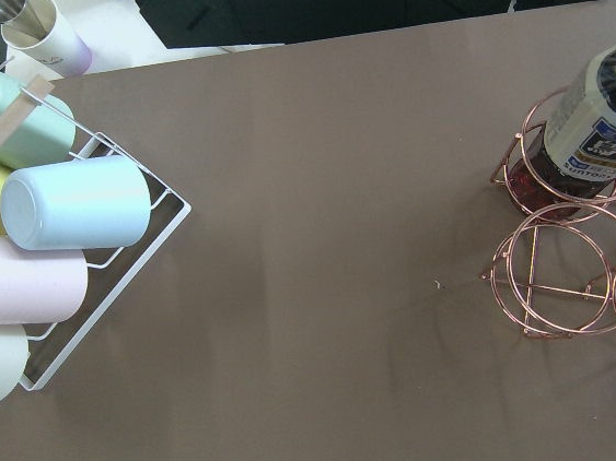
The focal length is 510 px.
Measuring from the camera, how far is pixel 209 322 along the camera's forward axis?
1.571 feet

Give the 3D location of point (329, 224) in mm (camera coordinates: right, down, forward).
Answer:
(21, -6, 480)

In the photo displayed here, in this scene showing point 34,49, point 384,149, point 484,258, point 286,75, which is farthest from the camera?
point 34,49

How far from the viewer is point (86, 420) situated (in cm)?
47.8

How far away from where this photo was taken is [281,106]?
51.5cm

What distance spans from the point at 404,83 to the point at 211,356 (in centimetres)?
32.0

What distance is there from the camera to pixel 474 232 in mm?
457

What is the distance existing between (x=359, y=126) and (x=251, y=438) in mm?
306

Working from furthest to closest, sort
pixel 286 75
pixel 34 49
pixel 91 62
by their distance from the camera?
pixel 91 62 > pixel 34 49 > pixel 286 75

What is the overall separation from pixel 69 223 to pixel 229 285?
164mm

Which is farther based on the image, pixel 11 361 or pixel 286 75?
pixel 286 75

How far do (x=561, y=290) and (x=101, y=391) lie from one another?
16.73 inches

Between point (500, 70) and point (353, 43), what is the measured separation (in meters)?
0.147

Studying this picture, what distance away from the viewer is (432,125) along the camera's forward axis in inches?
19.07

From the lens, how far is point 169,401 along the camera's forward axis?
47.0cm

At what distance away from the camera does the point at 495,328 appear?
0.437 m

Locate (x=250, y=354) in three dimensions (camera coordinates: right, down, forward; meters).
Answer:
(-0.053, 0.113, 0.467)

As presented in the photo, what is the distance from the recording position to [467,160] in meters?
0.472

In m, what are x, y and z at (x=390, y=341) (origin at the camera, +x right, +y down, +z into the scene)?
(0.072, 0.098, 0.449)

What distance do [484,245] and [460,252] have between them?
2.2 cm

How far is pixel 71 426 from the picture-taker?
0.479 m

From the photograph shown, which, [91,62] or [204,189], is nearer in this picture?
[204,189]

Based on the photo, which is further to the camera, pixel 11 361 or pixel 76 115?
pixel 76 115
